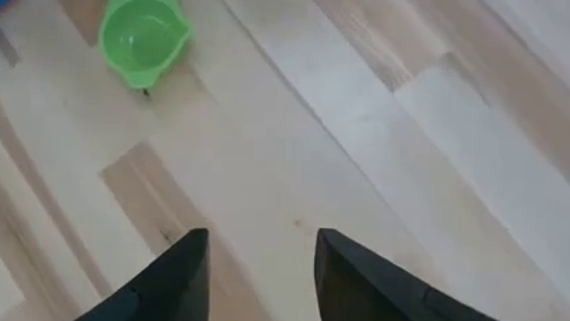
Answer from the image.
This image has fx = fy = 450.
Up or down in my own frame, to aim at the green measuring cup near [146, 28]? Up
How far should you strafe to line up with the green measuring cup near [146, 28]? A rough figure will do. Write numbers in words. Left by two inches
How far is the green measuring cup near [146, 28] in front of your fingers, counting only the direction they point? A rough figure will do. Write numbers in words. Eight inches
